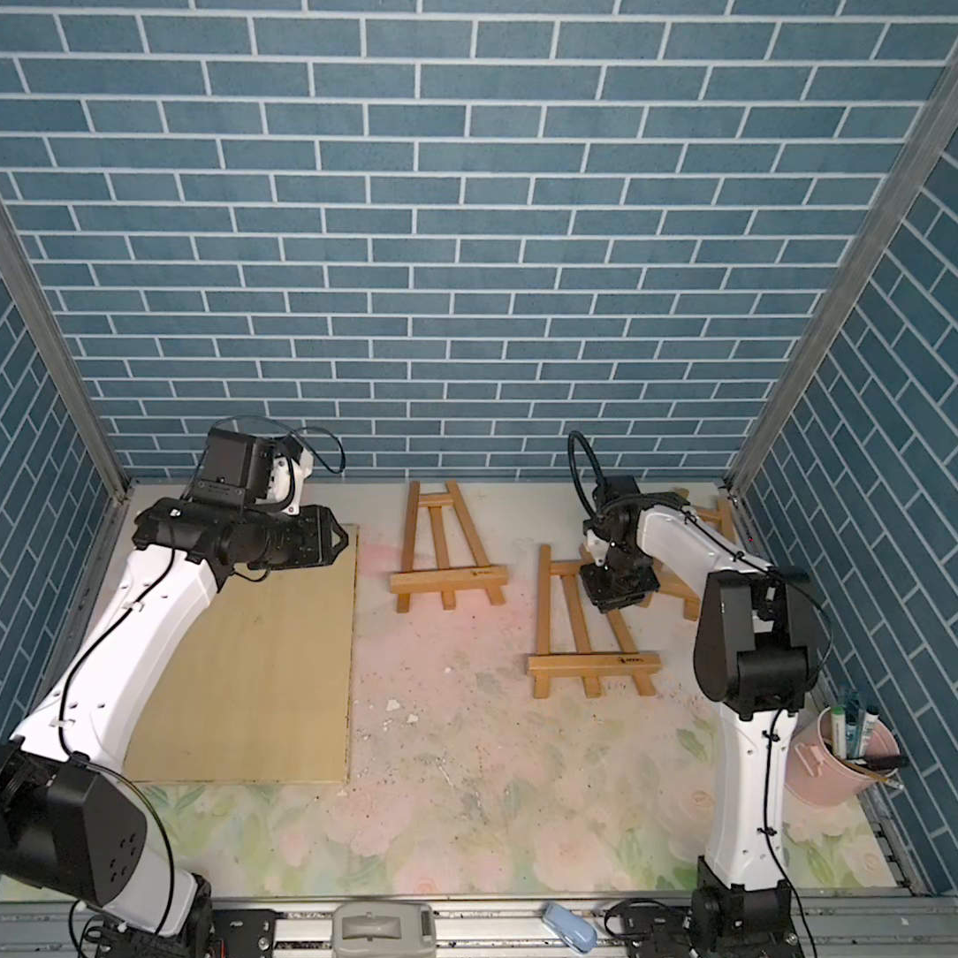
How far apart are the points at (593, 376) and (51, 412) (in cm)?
89.2
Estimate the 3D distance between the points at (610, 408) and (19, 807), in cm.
102.4
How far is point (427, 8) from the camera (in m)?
0.713
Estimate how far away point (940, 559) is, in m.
0.801
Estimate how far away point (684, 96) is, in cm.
78.0
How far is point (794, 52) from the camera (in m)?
0.749
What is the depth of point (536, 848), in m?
0.826
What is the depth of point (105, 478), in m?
1.225
